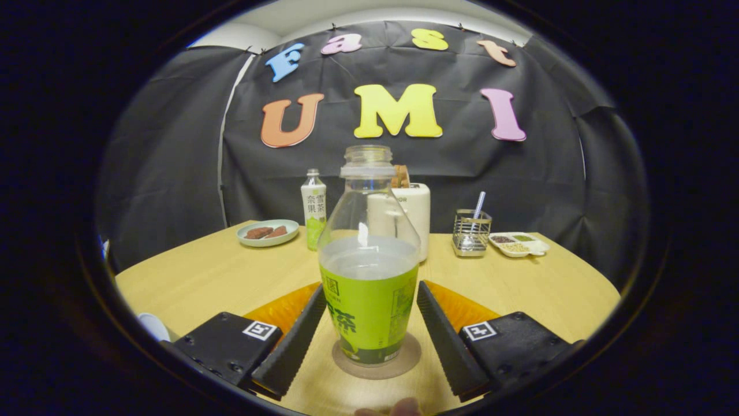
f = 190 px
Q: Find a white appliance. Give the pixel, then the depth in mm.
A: x=419, y=216, 336 millimetres
